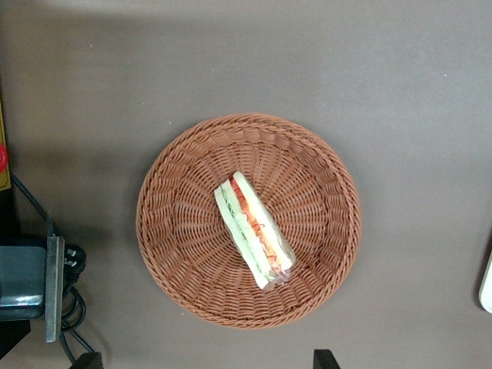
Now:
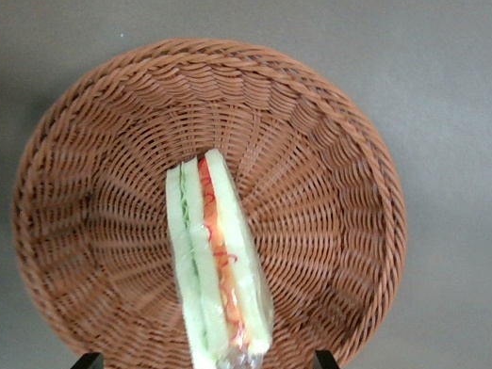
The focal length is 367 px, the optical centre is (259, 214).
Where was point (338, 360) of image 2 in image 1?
[340, 276]
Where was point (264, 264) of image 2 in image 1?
[282, 230]
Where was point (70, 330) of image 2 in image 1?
[181, 296]
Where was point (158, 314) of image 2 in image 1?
[228, 279]
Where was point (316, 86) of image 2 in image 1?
[282, 124]
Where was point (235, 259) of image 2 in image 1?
[263, 225]
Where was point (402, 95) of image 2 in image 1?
[336, 111]
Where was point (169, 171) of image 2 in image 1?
[215, 190]
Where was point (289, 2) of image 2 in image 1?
[257, 79]
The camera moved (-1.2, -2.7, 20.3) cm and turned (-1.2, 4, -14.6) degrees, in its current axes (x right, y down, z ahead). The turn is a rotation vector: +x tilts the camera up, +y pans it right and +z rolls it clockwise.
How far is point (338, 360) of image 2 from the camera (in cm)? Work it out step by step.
In image 1: (340, 276)
Lens distortion: small
Without the rotation = (340, 276) rotated by (1.2, -4, 14.6) degrees = (297, 282)
Parallax in y = 282 − 360 = -78 px
Pixels from centre = 282 − 214 = 68 px
Depth = (focal length × move down − pixels from centre × move ahead) ÷ parallax = (367 × (-2.7) − 68 × 20.3) ÷ (-78) = (-990.9 − 1380.4) ÷ (-78) = -2371.3 ÷ (-78) = 30.4 cm
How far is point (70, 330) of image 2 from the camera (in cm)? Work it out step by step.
In image 1: (181, 296)
Lens distortion: small
Without the rotation = (181, 296) rotated by (1.2, -4, 14.6) degrees = (137, 264)
Parallax in x = 137 − 70 = 67 px
Pixels from centre = 137 − 259 = -122 px
Depth = (focal length × move right − pixels from centre × move ahead) ÷ parallax = (367 × (-1.2) − (-122) × 20.3) ÷ 67 = (-440.4 − (-2476.6)) ÷ 67 = 2036.2 ÷ 67 = 30.4 cm
